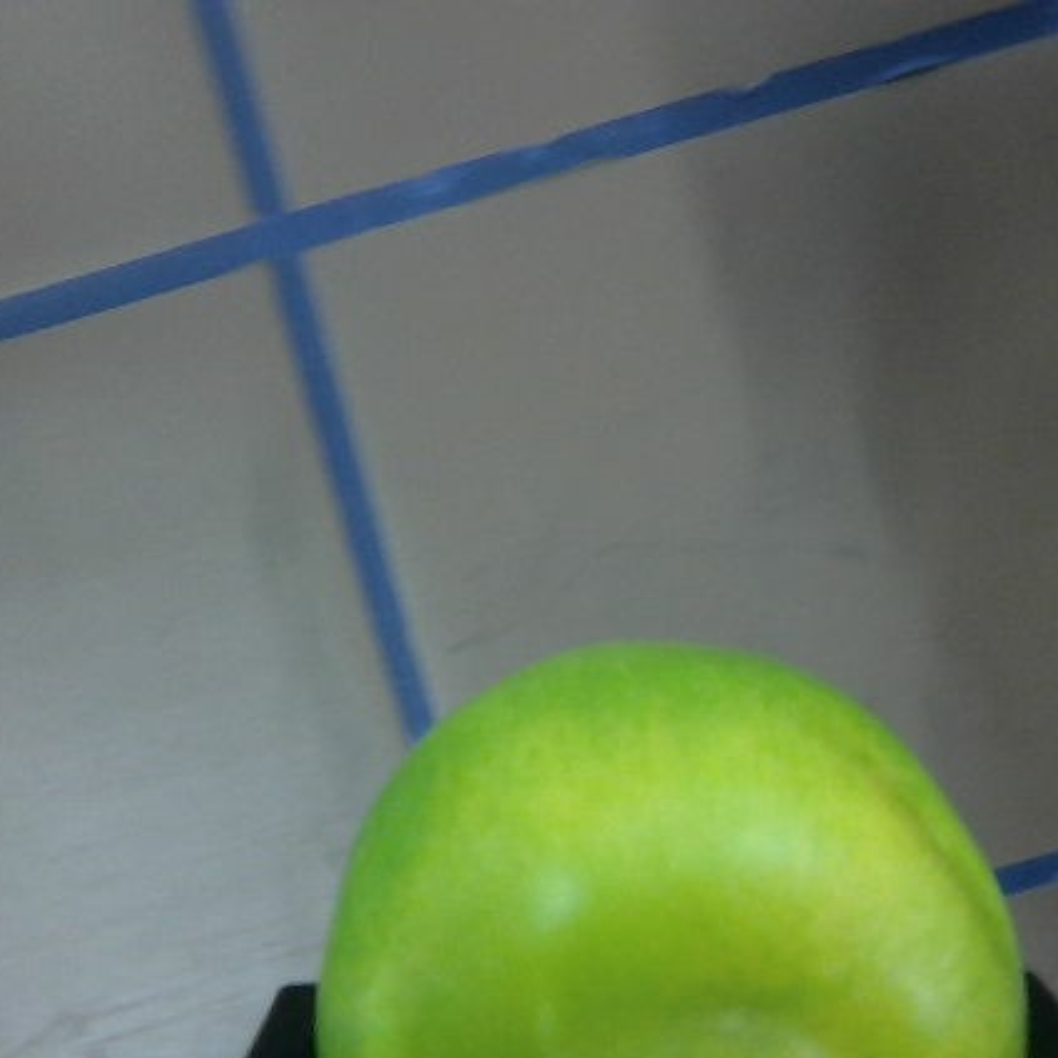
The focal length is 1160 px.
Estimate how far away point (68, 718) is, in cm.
32.0
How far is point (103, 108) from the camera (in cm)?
28.7
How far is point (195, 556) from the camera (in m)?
0.314
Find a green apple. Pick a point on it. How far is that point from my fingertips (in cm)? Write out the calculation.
Where the fingertips would meet: at (651, 1017), depth ≈ 16.0 cm
Green apple: at (673, 934), depth ≈ 12.3 cm
Forward = object depth - fingertip depth = 12.3 - 16.0 = -3.7 cm
Right of the fingertips ≈ -0.1 cm
Down from the fingertips ≈ -2.2 cm
Straight-line distance = sqrt(forward^2 + right^2 + down^2) = sqrt((-3.7)^2 + (-0.1)^2 + (-2.2)^2) = 4.3 cm
